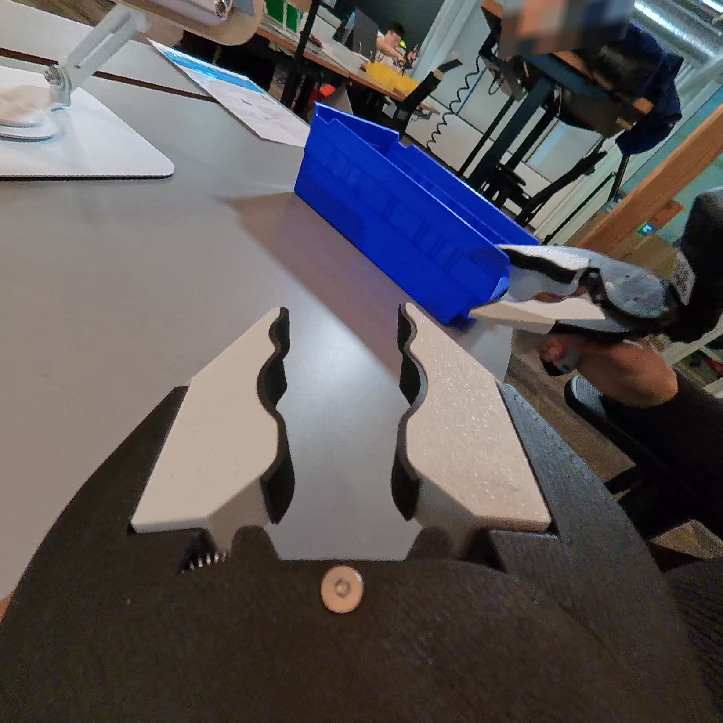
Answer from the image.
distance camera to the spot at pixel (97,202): 0.253 meters
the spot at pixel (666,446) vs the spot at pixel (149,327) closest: The spot at pixel (149,327)
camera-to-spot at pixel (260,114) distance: 0.605 meters
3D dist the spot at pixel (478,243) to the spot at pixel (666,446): 0.280 meters
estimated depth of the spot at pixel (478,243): 0.349 meters
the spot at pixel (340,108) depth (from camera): 2.867 meters
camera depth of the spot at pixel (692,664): 0.050 meters
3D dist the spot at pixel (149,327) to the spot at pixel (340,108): 3.390 meters
